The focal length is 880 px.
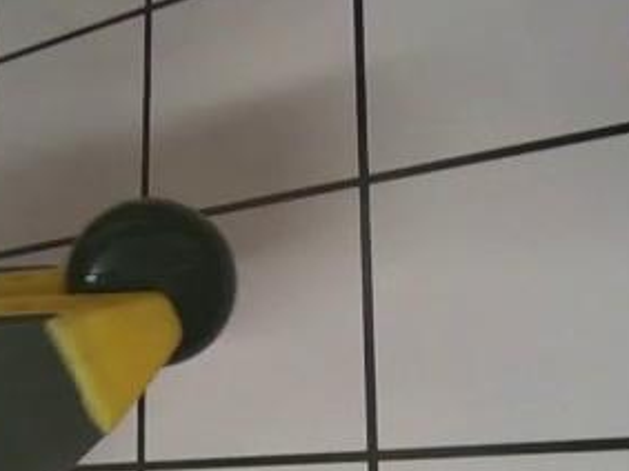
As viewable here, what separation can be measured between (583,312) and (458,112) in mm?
85

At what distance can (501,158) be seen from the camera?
0.306m

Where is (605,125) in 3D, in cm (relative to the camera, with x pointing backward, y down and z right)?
(-29.3, -3.5, 9.4)

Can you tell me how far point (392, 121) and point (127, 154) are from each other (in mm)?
122

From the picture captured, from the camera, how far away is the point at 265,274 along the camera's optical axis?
336 mm

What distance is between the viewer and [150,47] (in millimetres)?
395

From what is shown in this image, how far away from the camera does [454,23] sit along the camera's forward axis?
329 mm

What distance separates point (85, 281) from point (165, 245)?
24 millimetres

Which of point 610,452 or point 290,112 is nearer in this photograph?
point 610,452

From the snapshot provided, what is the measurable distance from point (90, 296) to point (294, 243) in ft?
0.364

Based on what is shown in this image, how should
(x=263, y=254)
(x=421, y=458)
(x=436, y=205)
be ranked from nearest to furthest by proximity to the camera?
(x=421, y=458) < (x=436, y=205) < (x=263, y=254)

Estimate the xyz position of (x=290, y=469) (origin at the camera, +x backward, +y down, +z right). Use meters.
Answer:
(-0.309, 0.085, -0.009)

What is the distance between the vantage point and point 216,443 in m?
0.326

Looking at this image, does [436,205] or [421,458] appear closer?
[421,458]

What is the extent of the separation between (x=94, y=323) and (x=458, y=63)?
0.170 metres

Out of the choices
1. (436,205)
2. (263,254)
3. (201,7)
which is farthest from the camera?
(201,7)

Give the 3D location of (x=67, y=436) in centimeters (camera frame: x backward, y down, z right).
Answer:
(-22.1, 5.2, -6.4)

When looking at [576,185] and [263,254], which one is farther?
[263,254]

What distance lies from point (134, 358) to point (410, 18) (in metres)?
0.176

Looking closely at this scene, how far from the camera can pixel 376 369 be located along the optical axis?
30.5cm

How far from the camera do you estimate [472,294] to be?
0.976ft

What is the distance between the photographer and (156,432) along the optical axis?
340 mm

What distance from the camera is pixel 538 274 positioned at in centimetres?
28.9
